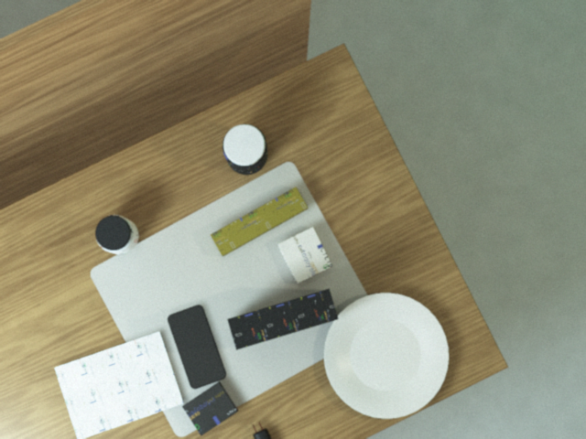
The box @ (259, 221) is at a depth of 2.03 m.
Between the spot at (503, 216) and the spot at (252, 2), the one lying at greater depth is the spot at (503, 216).
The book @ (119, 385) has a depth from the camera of 2.03 m.
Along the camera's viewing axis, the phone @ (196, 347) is 2.04 m out.
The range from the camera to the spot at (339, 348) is 2.03 m.
